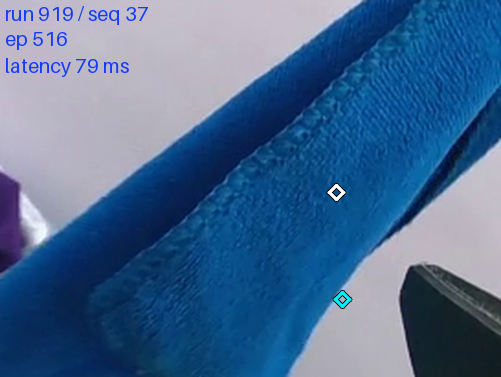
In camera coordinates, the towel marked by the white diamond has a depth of 0.15 metres.
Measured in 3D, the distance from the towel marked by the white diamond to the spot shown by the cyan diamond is 0.54 metres.
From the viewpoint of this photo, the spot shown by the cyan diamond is 0.68 metres away.
